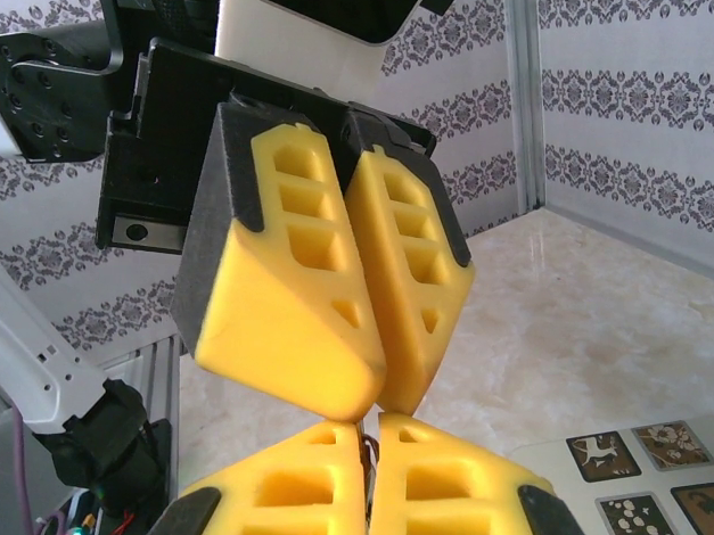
pixel x=625, y=282 camera range: 0.61 m.
deeper object, pixel x=640, y=492 vs pixel x=75, y=58: Pixel x=640, y=492.
closer to camera (pixel x=674, y=472 vs pixel x=641, y=206): Pixel x=674, y=472.
more distant: pixel x=585, y=444 or pixel x=328, y=133: Pixel x=585, y=444.
